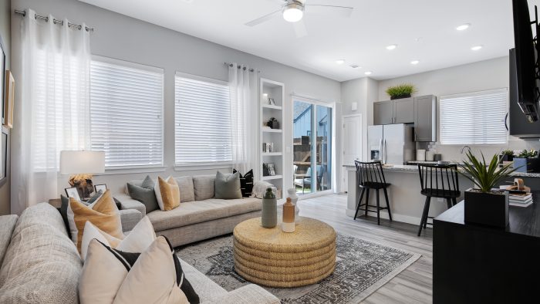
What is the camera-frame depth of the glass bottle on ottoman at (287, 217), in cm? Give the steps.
Opposite edges: (289, 197), (287, 233)
True span parallel to the image plane ≈ 31.3 cm
Span in the image = √((289 − 287)² + (233 − 197)²) = 36 px
Focal length ≈ 290 px
Depth = focal length × true span / span in the image = 290 × 31.3 / 36 = 252.1 cm
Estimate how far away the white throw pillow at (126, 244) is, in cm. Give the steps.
Opposite edges: (80, 247), (156, 235)
True span parallel to the image plane ≈ 35.4 cm
Span in the image = √((156 − 80)² + (247 − 235)²) = 77 px
Depth = focal length × true span / span in the image = 290 × 35.4 / 77 = 133.3 cm
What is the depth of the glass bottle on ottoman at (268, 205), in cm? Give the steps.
Opposite edges: (269, 187), (269, 228)
True span parallel to the image plane ≈ 38.3 cm
Span in the image = 228 − 187 = 41 px
Depth = focal length × true span / span in the image = 290 × 38.3 / 41 = 270.9 cm
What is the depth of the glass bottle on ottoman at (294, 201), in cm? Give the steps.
Opposite edges: (289, 188), (298, 219)
True span parallel to the image plane ≈ 30.7 cm
Span in the image = √((298 − 289)² + (219 − 188)²) = 32 px
Depth = focal length × true span / span in the image = 290 × 30.7 / 32 = 278.2 cm
